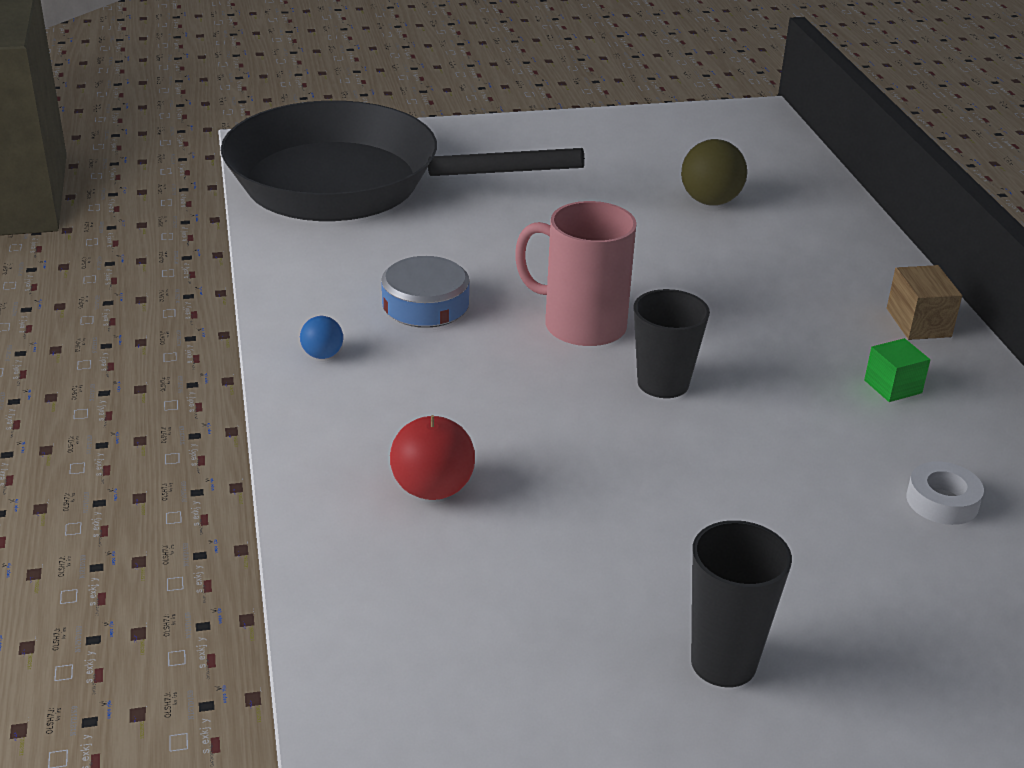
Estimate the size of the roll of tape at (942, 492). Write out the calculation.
True span: about 5.6 cm
Edges: (909, 484), (980, 502)
Span in the image = sqrt((980 - 909)^2 + (502 - 484)^2) = 73 px
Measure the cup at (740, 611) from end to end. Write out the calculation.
True span: about 11.5 cm
Edges: (740, 685), (742, 521)
Span in the image = sqrt((742 - 740)^2 + (685 - 521)^2) = 164 px
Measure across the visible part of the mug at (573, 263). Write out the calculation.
True span: about 13.2 cm
Edges: (566, 341), (579, 202)
Span in the image = sqrt((579 - 566)^2 + (341 - 202)^2) = 140 px
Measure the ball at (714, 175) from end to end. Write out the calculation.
True span: about 7.1 cm
Edges: (714, 139), (714, 205)
Span in the image = 205 - 139 = 66 px
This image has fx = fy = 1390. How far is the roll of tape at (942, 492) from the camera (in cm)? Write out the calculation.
Distance from the camera = focal length * true span / span in the image = 1390 * 5.6 / 73 = 106.6 cm
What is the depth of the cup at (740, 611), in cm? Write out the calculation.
Distance from the camera = focal length * true span / span in the image = 1390 * 11.5 / 164 = 97.5 cm
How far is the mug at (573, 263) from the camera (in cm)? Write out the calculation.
Distance from the camera = focal length * true span / span in the image = 1390 * 13.2 / 140 = 131.1 cm
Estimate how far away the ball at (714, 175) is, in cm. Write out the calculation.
Distance from the camera = focal length * true span / span in the image = 1390 * 7.1 / 66 = 149.5 cm
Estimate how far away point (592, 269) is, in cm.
127.2
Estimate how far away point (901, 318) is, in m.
1.36
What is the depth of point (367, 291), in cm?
138.9
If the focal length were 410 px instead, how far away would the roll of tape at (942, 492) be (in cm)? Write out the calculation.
Distance from the camera = focal length * true span / span in the image = 410 * 5.6 / 73 = 31.5 cm
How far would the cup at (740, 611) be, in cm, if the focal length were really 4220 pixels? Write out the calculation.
Distance from the camera = focal length * true span / span in the image = 4220 * 11.5 / 164 = 295.9 cm
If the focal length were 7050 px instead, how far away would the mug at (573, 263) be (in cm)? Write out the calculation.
Distance from the camera = focal length * true span / span in the image = 7050 * 13.2 / 140 = 664.7 cm
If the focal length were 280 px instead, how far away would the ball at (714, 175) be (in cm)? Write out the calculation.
Distance from the camera = focal length * true span / span in the image = 280 * 7.1 / 66 = 30.1 cm
